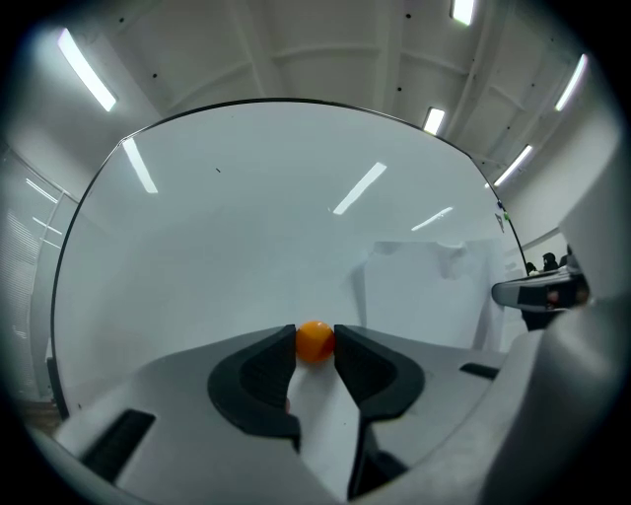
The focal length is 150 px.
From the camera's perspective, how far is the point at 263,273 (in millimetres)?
117

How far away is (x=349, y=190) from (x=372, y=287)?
110 mm

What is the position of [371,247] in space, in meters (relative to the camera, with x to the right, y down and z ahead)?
(0.055, -0.005, 0.140)

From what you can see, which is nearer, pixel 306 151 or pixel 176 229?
pixel 176 229

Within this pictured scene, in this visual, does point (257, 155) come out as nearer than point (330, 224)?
No

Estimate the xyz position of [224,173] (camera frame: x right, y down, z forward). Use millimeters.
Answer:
(-109, -96, 151)

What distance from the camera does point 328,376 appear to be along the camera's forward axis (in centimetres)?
10.1

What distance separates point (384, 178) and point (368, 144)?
88 millimetres

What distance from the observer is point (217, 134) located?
0.181 metres

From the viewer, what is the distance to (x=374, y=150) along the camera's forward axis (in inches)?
8.28

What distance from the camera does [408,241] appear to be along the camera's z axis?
0.150m

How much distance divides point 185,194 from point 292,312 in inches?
6.93

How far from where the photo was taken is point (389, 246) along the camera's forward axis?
14.3 centimetres

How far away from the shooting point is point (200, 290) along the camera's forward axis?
4.12 inches

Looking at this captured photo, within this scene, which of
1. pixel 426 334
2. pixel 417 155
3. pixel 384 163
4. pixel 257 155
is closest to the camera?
pixel 426 334

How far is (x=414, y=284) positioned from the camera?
0.131 metres

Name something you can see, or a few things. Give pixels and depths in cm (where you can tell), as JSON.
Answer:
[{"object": "sheet", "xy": [424, 290], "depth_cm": 13.1}, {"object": "magnet", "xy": [315, 340]}]

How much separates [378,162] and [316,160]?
9.8 centimetres
